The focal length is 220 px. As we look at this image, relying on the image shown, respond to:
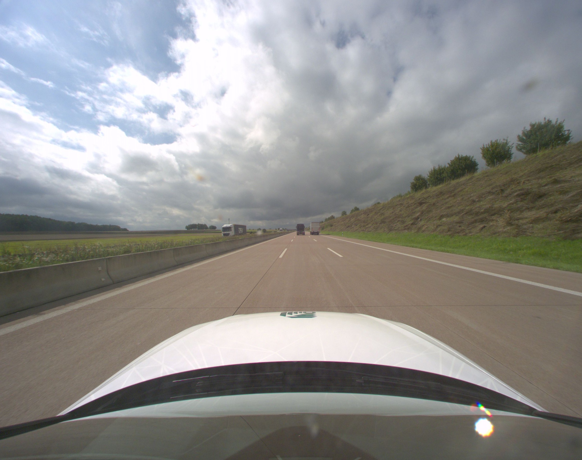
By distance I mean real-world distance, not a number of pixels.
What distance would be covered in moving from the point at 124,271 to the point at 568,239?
20.3m

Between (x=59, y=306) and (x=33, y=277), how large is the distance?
1.02 meters

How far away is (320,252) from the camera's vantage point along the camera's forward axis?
14.9 metres

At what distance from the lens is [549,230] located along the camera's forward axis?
12.8 meters

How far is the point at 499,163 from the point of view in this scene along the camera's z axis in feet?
94.1

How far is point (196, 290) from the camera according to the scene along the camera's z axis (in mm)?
5631

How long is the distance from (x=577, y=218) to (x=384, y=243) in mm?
12162

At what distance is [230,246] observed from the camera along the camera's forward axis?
18143 millimetres

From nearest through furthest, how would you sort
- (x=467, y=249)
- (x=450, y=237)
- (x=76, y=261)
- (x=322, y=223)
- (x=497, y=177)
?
(x=76, y=261) → (x=467, y=249) → (x=450, y=237) → (x=497, y=177) → (x=322, y=223)

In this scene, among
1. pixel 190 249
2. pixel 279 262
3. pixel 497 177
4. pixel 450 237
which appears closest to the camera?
pixel 279 262

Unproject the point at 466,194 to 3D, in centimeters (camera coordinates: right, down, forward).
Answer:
(2135, -424, 2714)

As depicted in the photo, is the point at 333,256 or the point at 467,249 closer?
the point at 333,256

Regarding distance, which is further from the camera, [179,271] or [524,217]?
[524,217]

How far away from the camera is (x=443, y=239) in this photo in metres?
20.2

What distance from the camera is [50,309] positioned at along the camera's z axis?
445 cm

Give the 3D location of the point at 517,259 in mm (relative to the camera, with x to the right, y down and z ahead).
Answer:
(9616, 1306, 9411)

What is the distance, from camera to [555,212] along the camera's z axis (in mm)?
13710

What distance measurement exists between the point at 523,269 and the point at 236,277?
33.0 ft

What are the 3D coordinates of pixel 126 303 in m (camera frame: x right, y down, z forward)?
(-3.68, 1.60, 4.76)

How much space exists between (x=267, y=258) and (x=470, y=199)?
25741mm

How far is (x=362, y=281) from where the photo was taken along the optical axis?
6.25m

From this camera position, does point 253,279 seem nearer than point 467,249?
Yes

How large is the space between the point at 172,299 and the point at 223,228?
54847 millimetres
